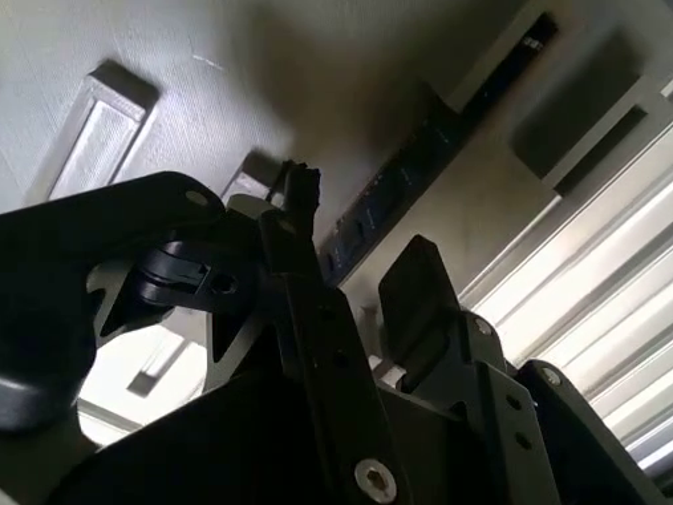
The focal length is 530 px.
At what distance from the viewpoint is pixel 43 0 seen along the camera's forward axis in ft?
0.438

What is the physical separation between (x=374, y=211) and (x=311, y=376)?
8.9 centimetres

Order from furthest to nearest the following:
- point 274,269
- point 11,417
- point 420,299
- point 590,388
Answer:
1. point 590,388
2. point 420,299
3. point 274,269
4. point 11,417

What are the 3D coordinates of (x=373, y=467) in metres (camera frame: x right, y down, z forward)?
(0.005, 0.026, 0.065)

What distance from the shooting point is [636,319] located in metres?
0.207

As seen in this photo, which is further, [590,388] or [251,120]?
[590,388]

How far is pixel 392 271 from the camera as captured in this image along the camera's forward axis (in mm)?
155

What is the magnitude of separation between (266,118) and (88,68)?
5.0 centimetres

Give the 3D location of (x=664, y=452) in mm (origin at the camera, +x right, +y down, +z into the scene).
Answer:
(157, 96, 250)

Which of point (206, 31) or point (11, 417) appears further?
point (206, 31)

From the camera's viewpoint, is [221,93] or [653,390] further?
[653,390]

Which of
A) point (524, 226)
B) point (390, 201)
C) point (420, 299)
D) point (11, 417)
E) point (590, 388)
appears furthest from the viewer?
point (590, 388)

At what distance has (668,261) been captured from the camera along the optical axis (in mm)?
194

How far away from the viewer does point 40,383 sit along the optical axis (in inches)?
2.38

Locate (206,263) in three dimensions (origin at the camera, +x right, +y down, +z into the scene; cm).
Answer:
(-2.4, 0.2, 9.8)

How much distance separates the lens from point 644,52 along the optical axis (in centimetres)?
14.8

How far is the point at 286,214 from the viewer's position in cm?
11.9

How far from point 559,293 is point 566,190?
0.064 m

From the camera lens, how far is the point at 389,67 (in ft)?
0.482

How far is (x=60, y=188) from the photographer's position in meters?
0.154

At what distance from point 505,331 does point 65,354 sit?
0.576 ft

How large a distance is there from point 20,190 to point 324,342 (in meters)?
0.126

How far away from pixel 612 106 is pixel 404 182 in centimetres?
5.7
